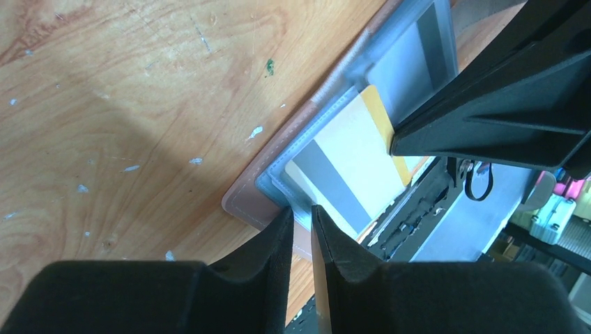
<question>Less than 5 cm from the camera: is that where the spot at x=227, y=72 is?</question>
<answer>No.</answer>
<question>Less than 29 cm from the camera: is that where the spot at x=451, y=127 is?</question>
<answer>Yes.</answer>
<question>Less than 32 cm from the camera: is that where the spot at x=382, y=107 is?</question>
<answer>Yes.</answer>
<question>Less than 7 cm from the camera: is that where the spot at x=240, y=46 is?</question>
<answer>No.</answer>
